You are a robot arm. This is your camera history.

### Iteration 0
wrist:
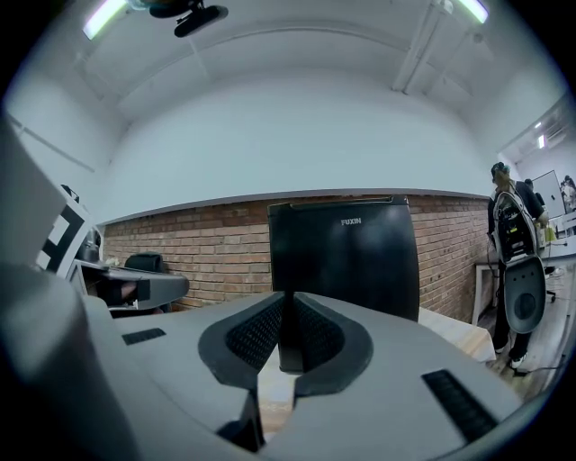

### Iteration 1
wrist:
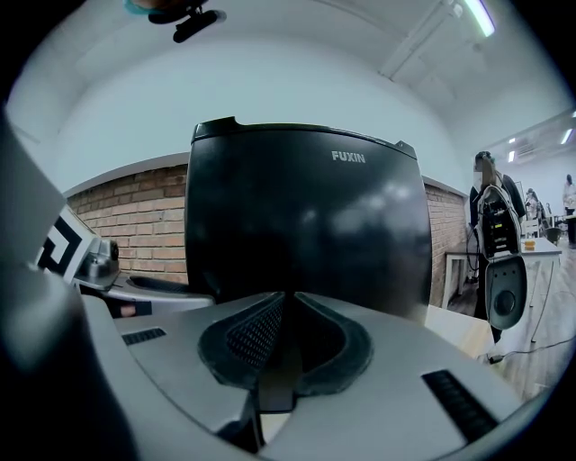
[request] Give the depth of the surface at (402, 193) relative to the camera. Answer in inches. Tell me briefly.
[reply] Around 7.1 inches.
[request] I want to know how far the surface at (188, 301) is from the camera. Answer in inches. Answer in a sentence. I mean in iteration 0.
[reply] It's 29.8 inches away.
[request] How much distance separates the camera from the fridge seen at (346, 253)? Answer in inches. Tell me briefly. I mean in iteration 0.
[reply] Around 12.6 inches.
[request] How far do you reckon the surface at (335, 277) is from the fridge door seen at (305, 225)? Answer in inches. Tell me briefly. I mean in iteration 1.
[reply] Best guess: 2.8 inches.
